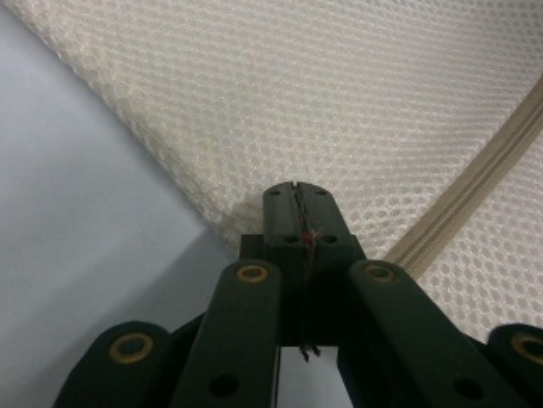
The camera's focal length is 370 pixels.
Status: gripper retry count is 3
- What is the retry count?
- 3 retries
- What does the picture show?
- A dark gripper is positioned over a pale mesh fabric item with a zipper, lying on a plain light surface.
- Less than 5 in between the lens and the spot at pixel <319, 279>? Return a boolean.
- True
- Checking: how far is the spot at pixel <107, 165> from my camera right now in inches?
- 4.2 in.
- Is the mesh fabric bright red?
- No, it's off-white.
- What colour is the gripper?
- The gripper is dark green, almost black.
